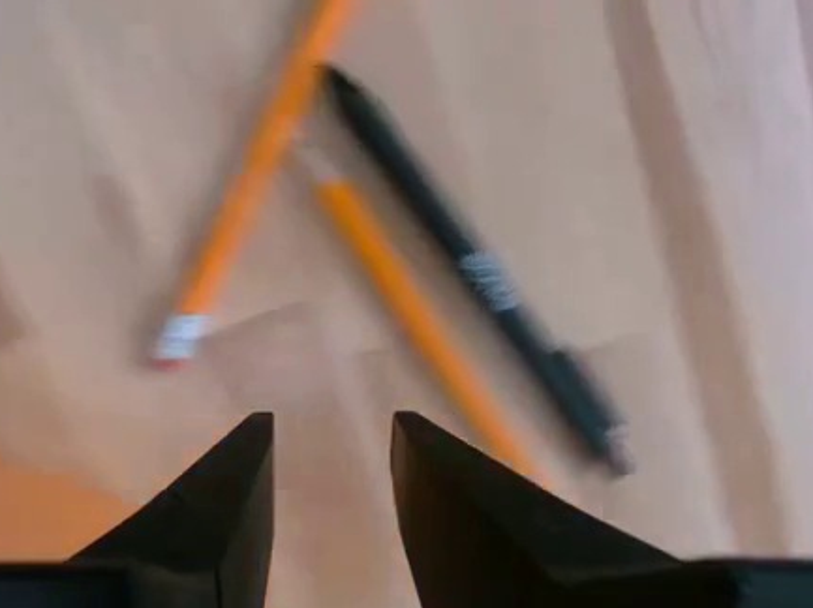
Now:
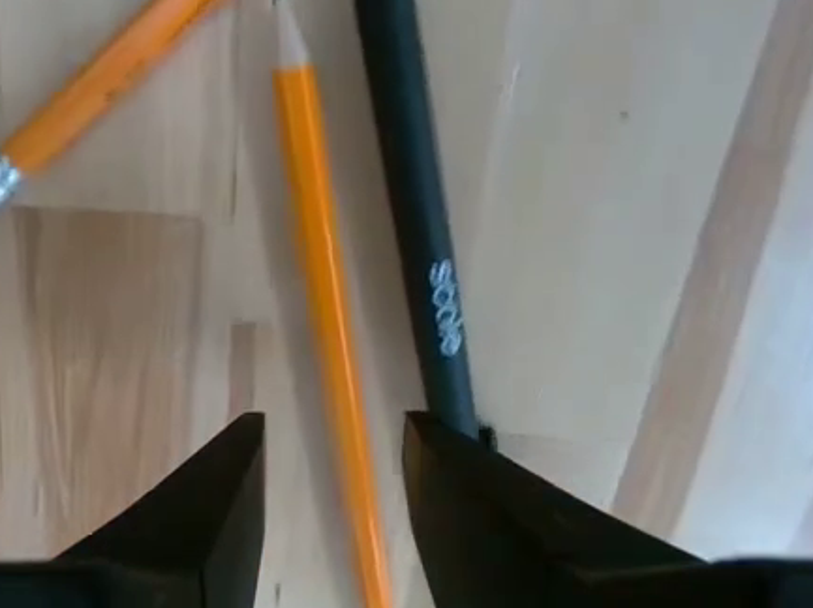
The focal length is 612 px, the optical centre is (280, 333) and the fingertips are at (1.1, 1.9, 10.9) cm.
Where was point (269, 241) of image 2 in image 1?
[359, 294]
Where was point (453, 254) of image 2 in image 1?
[485, 249]
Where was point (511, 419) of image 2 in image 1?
[580, 336]
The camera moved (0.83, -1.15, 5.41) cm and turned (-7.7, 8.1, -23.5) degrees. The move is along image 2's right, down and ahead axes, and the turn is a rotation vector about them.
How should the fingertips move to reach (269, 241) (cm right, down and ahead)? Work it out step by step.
In image 1: (359, 294)
Lens distortion: small
With the camera's turn undone = (359, 294) rotated by (7.7, -8.1, 23.5) degrees = (301, 231)
Disparity in x = 301 - 269 = 32 px
Pixels from centre = 301 - 280 = 21 px
Depth = (focal length * move right - pixels from centre * move ahead) / disparity = (612 * 0.83 - 21 * 5.41) / 32 = (507.96 - 113.61) / 32 = 394.35 / 32 = 12.3 cm
Right of the camera = (x - centre x) * depth / focal length = (269 - 280) * 12.3 / 612 = -0.2 cm
Down from the camera = (y - centre y) * depth / focal length = (241 - 333) * 12.3 / 612 = -1.8 cm
From the fingertips = (right, down, depth) - fingertips = (-0.2, -1.8, 12.3) - (1.1, 1.9, 10.9) = (-1.3, -3.7, 1.4) cm
Would closing now pinch that exact spot? no
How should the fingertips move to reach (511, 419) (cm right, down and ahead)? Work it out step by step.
In image 1: (580, 336)
Lens distortion: small
With the camera's turn undone = (580, 336) rotated by (7.7, -8.1, 23.5) degrees = (472, 354)
Disparity in y = 354 - 419 = -65 px
Pixels from centre = 354 - 333 = 21 px
Depth = (focal length * move down - pixels from centre * move ahead) / disparity = (612 * (-1.15) - 21 * 5.41) / (-65) = (-703.8 - 113.61) / (-65) = -817.41 / (-65) = 12.6 cm
Right of the camera = (x - centre x) * depth / focal length = (511 - 280) * 12.6 / 612 = 4.8 cm
Down from the camera = (y - centre y) * depth / focal length = (419 - 333) * 12.6 / 612 = 1.8 cm
From the fingertips = (right, down, depth) - fingertips = (4.8, 1.8, 12.6) - (1.1, 1.9, 10.9) = (3.7, -0.1, 1.7) cm
Would closing now pinch that exact spot? no
